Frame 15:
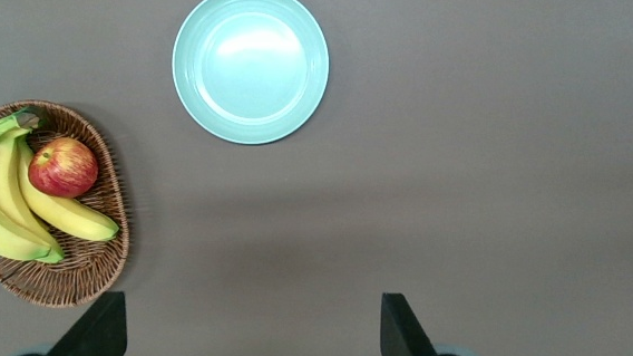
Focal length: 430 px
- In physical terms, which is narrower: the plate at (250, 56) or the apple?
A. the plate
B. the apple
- B.
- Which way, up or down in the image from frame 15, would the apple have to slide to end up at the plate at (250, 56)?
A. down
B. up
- B.
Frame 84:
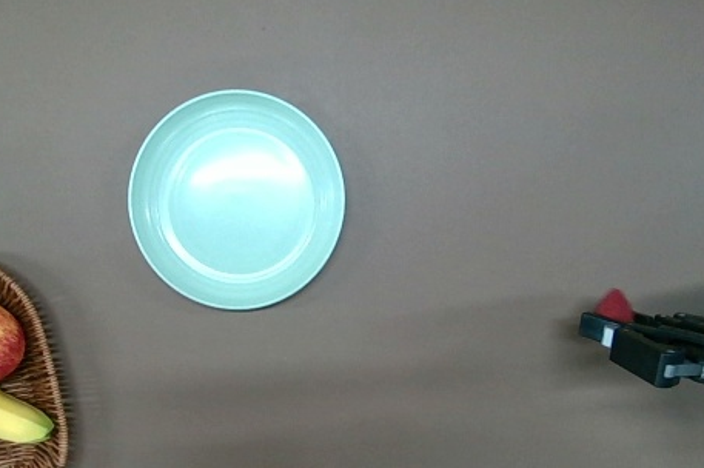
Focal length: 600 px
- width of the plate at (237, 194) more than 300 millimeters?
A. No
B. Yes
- A.
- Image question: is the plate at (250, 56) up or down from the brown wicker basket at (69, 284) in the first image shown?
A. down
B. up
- B.
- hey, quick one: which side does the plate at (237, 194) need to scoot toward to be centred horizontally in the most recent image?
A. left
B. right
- B.
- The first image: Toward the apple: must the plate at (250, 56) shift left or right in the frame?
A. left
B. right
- A.
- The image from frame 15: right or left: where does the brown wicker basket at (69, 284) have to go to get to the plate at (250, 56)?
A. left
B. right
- B.
